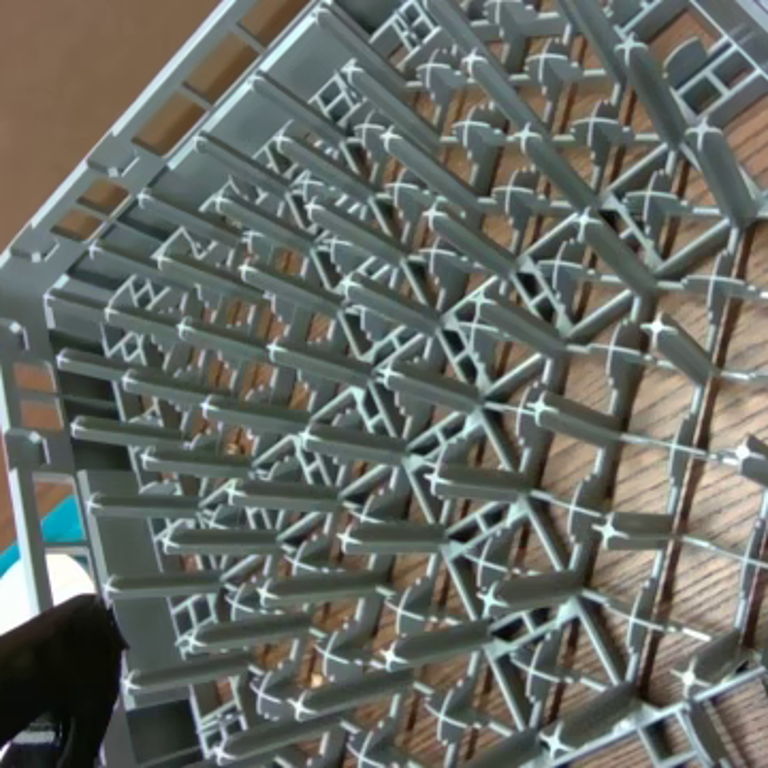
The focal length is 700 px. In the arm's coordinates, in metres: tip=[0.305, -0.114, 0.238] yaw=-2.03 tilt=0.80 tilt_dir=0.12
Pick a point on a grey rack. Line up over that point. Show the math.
Grey rack: pixel (470, 363)
Spot straight below the gripper: (716, 569)
Gap right in the image: about -0.118 m
Gap up in the image: about 0.104 m
Image right, in the arm's axes = (cos(yaw), sin(yaw)) = (cos(-2.03), sin(-2.03)) = (-0.443, -0.896)
Image up, in the arm's axes = (-sin(yaw), cos(yaw)) = (0.896, -0.443)
Move = gap right * image right + gap up * image up = -0.118 * (-0.443, -0.896) + 0.104 * (0.896, -0.443) = (0.145, 0.060) m
Goal = tip + move = (0.305, -0.114) + (0.145, 0.060) = (0.450, -0.054) m
Distance to move = sqrt(0.145^2 + 0.060^2) = 0.157 m
Lined up before moving (within 0.02 m)? 0.157 >= 0.02, so no
